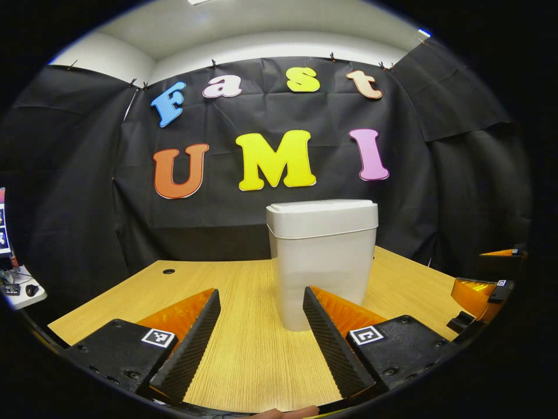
<question>Please report the distance between the lens and point [361, 336]. I need it in m.</question>
<answer>0.064 m</answer>
<question>Please report the distance between the lens and point [296, 281]. I need it in m.</question>
<answer>0.272 m</answer>
<question>Please report the distance between the lens and the wooden desktop at [242, 348]. I need it in m.</question>
<answer>0.240 m</answer>
<question>Please report the distance between the lens and point [303, 110]. I need it in m.</question>
<answer>0.788 m</answer>
<question>Please report the distance between the lens and point [247, 294]. I need it in m.</question>
<answer>0.460 m</answer>
<question>Please report the distance between the lens and point [394, 270]. I need it in m.</question>
<answer>0.515 m</answer>
<question>How far do you reckon the wooden desktop at [242, 348] is from point [296, 281] (m)?</question>
<answer>0.180 m</answer>
